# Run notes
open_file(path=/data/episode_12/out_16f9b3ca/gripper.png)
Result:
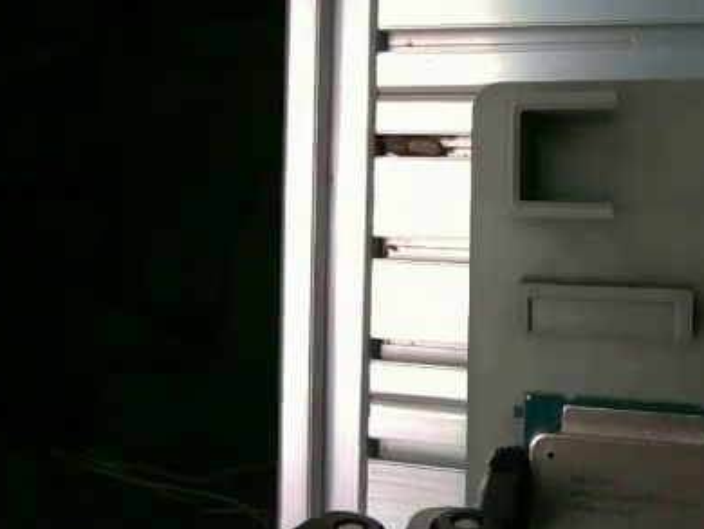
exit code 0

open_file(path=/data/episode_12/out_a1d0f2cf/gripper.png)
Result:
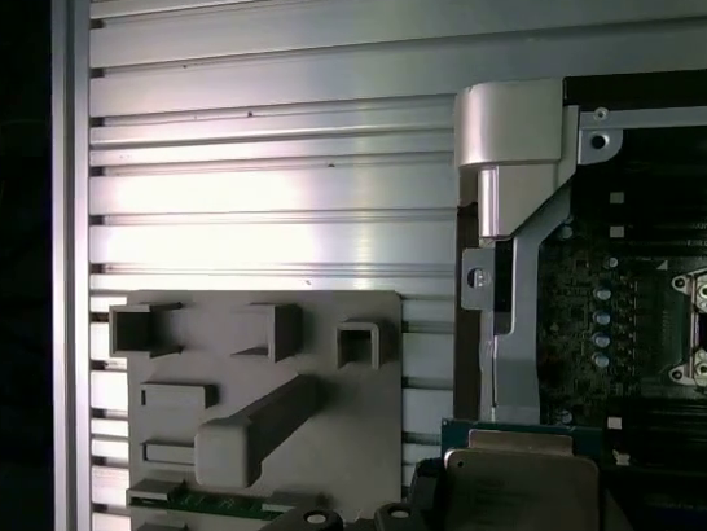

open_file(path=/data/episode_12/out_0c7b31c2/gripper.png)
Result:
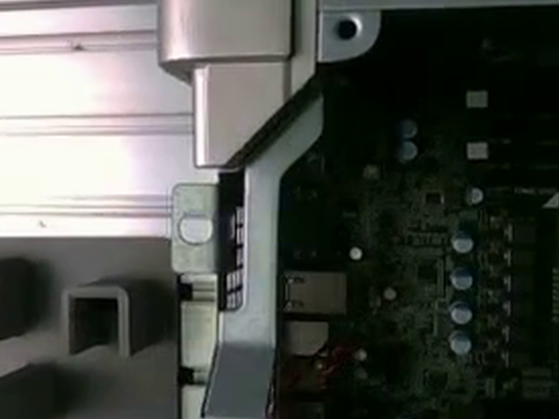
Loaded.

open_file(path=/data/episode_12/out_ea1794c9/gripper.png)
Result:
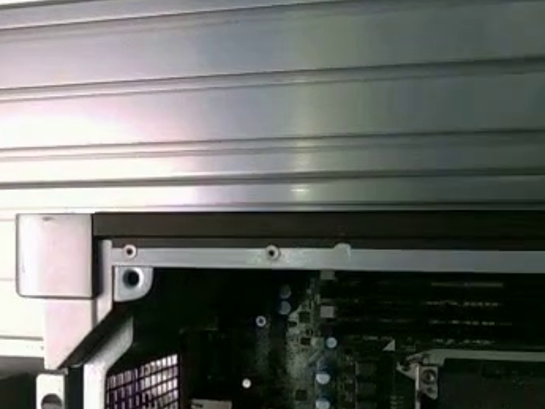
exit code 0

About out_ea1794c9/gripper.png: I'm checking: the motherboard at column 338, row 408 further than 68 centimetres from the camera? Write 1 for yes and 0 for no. 0
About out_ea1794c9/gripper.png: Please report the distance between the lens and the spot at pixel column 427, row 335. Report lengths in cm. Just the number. 32.7
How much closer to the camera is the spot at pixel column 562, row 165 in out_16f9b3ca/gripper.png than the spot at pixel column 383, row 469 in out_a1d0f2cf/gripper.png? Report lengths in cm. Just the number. 10.7
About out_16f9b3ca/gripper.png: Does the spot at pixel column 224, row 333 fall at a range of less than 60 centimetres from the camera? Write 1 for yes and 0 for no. 0
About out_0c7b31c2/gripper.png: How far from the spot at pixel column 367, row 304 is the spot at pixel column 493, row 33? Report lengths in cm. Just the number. 14.1
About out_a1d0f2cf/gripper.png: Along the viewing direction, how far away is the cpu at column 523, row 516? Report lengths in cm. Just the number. 11.8
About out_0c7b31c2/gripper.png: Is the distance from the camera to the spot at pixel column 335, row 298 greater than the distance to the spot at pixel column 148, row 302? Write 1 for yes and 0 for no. 0
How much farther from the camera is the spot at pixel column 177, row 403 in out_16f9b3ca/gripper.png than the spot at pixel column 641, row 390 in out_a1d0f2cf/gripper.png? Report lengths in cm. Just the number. 92.0
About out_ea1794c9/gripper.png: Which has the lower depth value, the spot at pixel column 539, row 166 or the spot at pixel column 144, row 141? spot at pixel column 539, row 166
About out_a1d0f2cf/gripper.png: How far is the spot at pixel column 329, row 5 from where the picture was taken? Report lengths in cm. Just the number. 38.3
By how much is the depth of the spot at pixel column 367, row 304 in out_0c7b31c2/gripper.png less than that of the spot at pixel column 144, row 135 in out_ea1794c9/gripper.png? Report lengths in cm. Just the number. 6.9
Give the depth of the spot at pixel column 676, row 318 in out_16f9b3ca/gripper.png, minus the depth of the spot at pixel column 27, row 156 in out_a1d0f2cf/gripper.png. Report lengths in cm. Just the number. -114.2
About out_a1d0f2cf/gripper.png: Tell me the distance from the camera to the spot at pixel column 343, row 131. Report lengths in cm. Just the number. 37.7
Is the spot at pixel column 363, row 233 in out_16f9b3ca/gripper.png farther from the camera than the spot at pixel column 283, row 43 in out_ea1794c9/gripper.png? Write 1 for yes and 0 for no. 0
